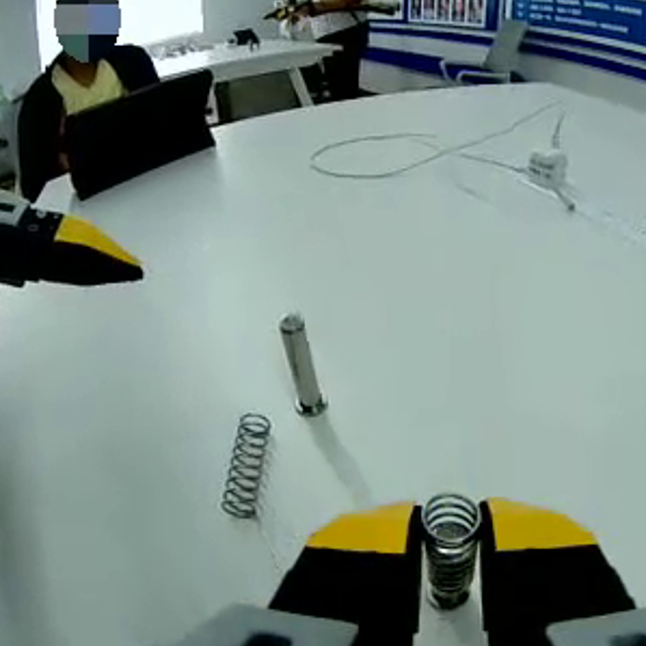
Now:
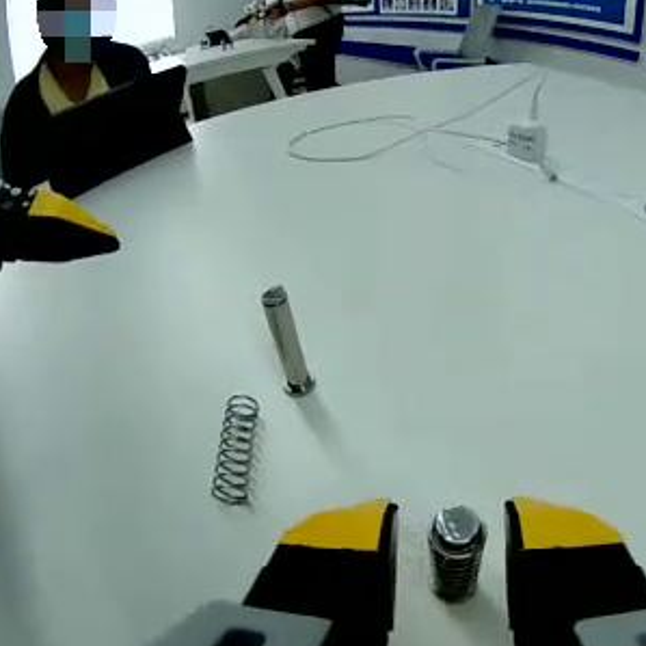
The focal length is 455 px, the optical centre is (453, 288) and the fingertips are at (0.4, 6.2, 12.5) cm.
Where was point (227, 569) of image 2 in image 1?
[236, 577]
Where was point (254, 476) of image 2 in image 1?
[263, 491]
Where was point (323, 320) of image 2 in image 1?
[337, 343]
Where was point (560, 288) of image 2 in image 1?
[571, 322]
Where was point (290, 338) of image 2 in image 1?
[305, 362]
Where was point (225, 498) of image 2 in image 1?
[234, 511]
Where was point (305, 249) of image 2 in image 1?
[324, 269]
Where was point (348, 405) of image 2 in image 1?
[359, 424]
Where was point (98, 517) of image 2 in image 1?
[109, 522]
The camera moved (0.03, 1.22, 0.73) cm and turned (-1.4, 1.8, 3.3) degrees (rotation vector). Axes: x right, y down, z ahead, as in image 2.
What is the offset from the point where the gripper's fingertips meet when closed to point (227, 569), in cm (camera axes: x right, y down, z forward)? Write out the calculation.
In image 1: (236, 577)
Lens distortion: too large to triangulate
Depth by eye ≈ 13.6 cm
Right of the camera ≈ -8.8 cm
Down from the camera ≈ 10.9 cm
From the fingertips = (right, down, depth) - fingertips = (-8.8, 10.9, 13.6) - (0.4, 6.2, 12.5) = (-9.2, 4.7, 1.1) cm
If I closed now, would that point be between the fingertips? no
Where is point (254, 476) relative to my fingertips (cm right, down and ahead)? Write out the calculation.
In image 1: (263, 491)
Lens distortion: too large to triangulate
Depth by eye ≈ 17.3 cm
Right of the camera ≈ -8.7 cm
Down from the camera ≈ 8.2 cm
From the fingertips = (right, down, depth) - fingertips = (-8.7, 8.2, 17.3) - (0.4, 6.2, 12.5) = (-9.1, 2.0, 4.8) cm
If I closed now, would that point be between the fingertips? no
